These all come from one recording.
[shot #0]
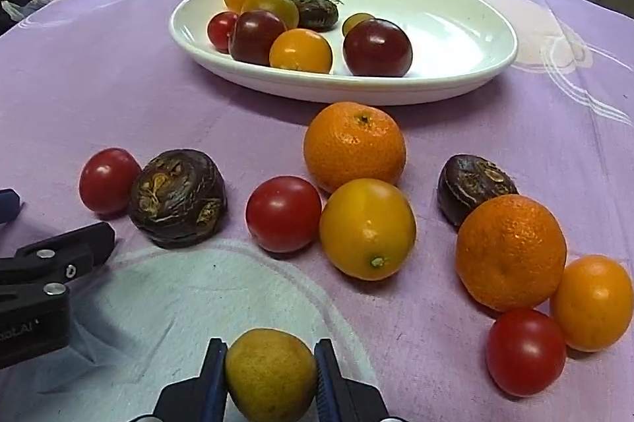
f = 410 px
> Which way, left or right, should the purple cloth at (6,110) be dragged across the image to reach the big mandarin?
right
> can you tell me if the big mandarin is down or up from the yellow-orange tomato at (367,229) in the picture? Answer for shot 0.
up
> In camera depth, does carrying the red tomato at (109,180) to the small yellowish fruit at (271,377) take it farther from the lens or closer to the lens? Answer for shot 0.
closer
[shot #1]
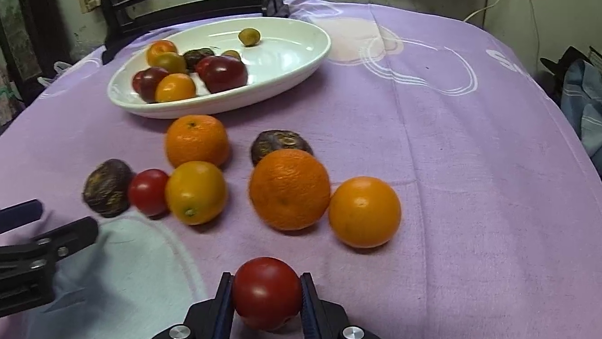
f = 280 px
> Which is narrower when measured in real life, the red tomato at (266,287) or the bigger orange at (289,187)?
red tomato
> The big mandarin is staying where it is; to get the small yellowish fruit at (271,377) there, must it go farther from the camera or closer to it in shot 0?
farther
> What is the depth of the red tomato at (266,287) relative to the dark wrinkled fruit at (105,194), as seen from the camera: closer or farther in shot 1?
closer
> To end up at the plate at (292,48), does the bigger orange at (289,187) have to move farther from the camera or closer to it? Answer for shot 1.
farther
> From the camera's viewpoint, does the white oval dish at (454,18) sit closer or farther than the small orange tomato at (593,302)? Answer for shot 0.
farther
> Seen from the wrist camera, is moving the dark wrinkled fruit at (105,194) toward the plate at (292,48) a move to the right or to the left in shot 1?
right
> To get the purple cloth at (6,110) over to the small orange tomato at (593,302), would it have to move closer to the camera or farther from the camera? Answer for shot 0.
closer
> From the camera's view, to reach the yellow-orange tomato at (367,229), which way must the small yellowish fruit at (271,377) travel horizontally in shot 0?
right
